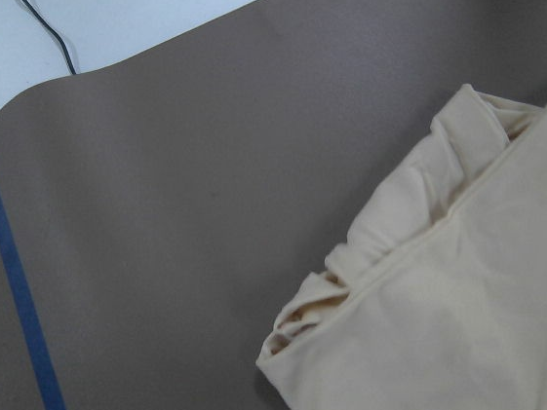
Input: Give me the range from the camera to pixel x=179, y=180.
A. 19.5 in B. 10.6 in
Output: B.
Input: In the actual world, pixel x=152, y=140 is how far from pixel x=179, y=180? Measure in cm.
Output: 3.3 cm.
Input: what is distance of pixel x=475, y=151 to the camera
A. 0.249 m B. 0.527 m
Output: A.
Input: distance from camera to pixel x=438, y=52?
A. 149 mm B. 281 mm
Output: B.
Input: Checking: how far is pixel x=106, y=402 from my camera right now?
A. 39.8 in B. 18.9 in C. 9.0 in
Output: C.
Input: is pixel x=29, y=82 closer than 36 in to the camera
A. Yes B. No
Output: A.
